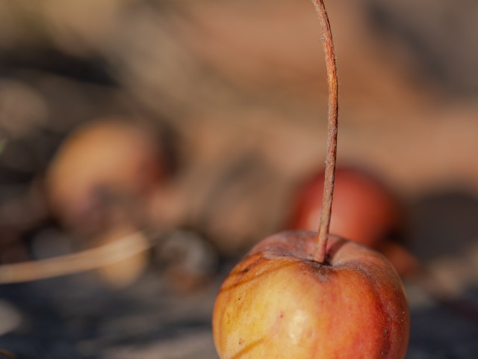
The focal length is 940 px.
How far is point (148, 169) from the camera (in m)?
0.18
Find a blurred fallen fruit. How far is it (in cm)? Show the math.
Pixel: (357, 213)
Endpoints: (305, 183), (417, 262)
Size in pixels = √((417 - 305)² + (262 - 183)²) = 137 px
True size ≈ 2.3 cm
Distance = focal length × true size / size in pixels = 940 × 2.3 / 137 = 15.8 cm
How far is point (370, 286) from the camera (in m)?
0.11
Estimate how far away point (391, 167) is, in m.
0.19
